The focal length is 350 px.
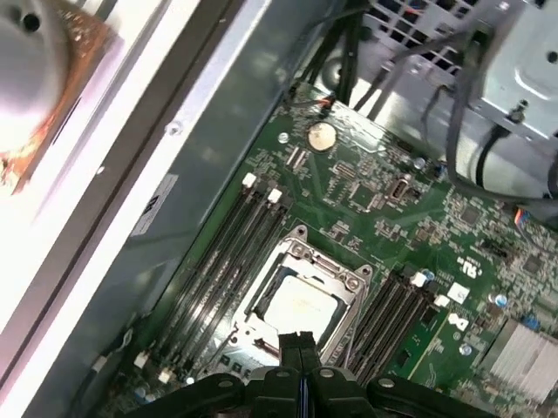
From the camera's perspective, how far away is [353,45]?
0.847ft

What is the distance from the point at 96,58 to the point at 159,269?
0.180 m

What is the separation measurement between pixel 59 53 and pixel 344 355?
312 millimetres

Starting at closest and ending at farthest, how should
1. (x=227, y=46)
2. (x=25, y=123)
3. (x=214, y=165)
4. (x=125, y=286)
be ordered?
(x=227, y=46) < (x=125, y=286) < (x=214, y=165) < (x=25, y=123)

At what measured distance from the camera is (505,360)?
0.240m

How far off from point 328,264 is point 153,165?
168 mm

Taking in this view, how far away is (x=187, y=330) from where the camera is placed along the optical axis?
9.99 inches

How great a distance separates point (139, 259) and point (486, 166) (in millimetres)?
253

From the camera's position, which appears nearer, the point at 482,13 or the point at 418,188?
the point at 482,13

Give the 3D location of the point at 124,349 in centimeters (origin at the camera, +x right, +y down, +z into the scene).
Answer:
(-11.0, 9.8, 24.6)

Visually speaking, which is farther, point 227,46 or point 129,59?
point 129,59

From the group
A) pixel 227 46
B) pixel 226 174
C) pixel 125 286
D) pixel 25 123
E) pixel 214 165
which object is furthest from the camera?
pixel 25 123

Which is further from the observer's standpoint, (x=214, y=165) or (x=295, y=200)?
(x=295, y=200)

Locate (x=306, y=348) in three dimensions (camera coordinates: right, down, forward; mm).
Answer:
(12, 55, 139)

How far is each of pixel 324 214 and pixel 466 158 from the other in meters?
0.118

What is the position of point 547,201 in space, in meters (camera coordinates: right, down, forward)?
(0.185, -0.008, 0.234)

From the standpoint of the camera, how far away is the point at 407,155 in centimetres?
25.2

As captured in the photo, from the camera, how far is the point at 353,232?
0.253 metres

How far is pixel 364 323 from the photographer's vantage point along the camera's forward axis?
0.249 meters

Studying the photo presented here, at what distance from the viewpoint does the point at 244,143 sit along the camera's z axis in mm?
237

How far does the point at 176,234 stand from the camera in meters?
0.206

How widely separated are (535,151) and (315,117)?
17.3cm

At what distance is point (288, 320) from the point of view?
0.806 ft
